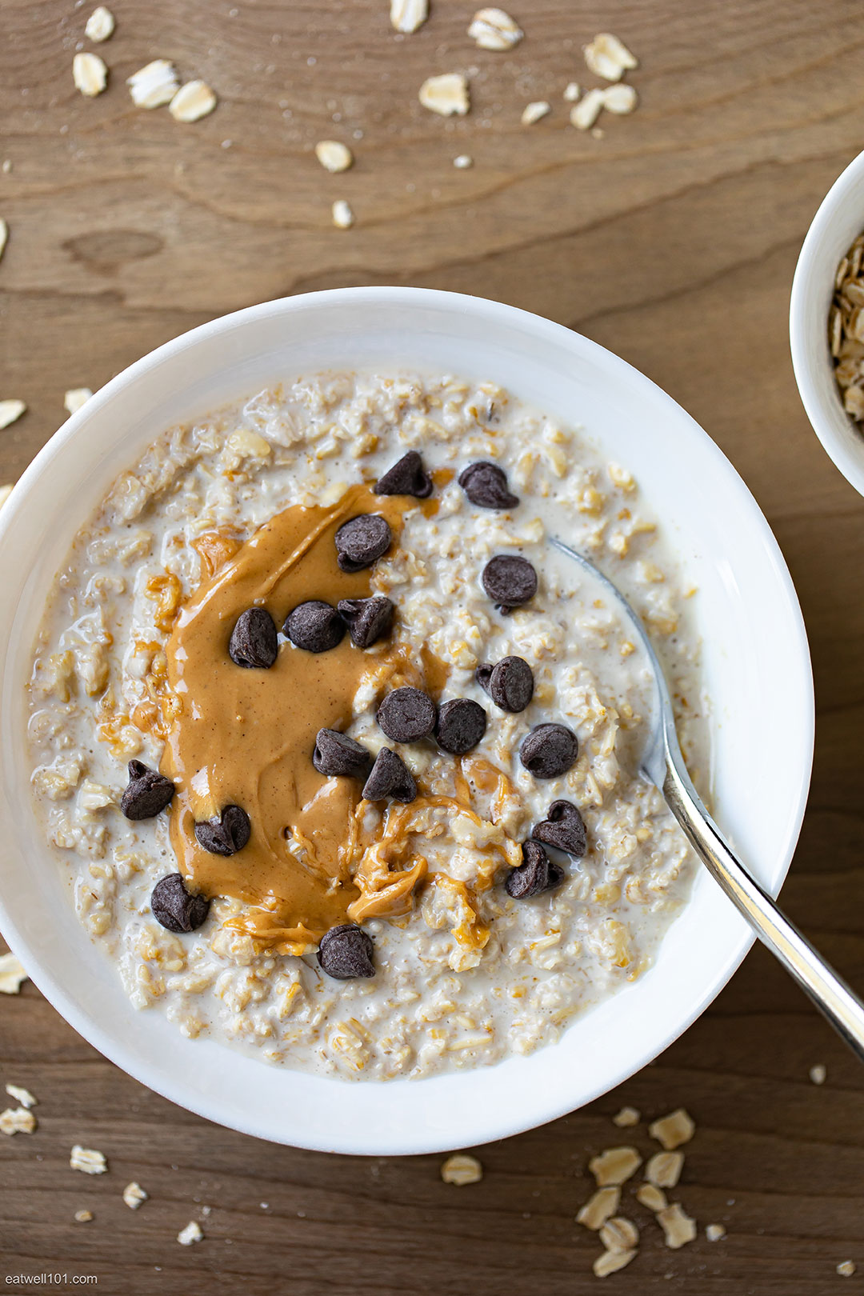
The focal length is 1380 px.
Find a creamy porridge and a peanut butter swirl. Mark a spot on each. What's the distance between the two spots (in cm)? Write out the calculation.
Creamy porridge: pixel (367, 726), depth ~ 24.1 cm
Peanut butter swirl: pixel (278, 731), depth ~ 23.9 cm
Offset in the image plane ~ 1.5 cm
Depth offset = 24.1 - 23.9 = 0.2 cm
Straight-line distance = sqrt(offset in the image plane**2 + depth offset**2) = sqrt(1.5**2 + 0.2**2) = 1.5 cm
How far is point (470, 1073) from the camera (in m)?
0.250
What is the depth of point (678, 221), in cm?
26.7
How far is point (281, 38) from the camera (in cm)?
26.9
